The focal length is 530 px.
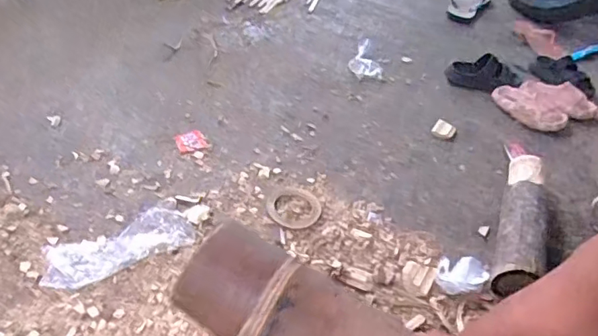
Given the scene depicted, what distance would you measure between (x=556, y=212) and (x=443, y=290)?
0.284 meters

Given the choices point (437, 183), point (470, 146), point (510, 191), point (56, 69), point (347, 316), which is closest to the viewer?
point (347, 316)

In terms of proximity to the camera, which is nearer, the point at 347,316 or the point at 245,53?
the point at 347,316

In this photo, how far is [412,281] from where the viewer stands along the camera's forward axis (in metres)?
0.821

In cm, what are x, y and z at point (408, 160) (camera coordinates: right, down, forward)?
(22.3, -1.6, 106.8)

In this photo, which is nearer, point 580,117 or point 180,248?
point 180,248

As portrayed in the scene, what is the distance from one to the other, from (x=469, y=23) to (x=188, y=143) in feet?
3.384

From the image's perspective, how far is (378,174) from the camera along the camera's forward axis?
39.87 inches

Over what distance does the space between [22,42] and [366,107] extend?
0.895 metres

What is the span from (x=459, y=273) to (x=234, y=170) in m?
0.436

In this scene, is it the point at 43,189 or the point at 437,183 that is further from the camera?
the point at 437,183

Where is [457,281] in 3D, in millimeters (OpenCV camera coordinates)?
(243, 175, 806)

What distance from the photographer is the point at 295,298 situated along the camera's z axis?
12.14 inches

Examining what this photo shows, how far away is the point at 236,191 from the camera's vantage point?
93.4 centimetres

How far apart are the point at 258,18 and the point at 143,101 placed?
518 millimetres

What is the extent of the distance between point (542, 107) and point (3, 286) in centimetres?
110.9

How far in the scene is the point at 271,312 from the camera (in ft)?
0.996

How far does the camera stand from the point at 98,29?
1.474 m

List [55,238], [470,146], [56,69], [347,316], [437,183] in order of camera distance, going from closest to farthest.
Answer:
[347,316], [55,238], [437,183], [470,146], [56,69]

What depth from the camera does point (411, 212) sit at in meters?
0.957

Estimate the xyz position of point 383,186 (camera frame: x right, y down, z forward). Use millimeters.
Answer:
(159, 35, 991)

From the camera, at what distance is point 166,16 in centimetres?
146.8

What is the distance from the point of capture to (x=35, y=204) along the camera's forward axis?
86.7 centimetres
